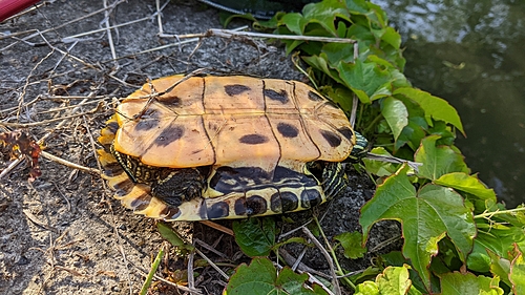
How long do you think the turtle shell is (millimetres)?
186 millimetres
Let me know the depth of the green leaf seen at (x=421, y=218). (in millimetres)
446 millimetres
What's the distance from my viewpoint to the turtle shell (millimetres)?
441 millimetres
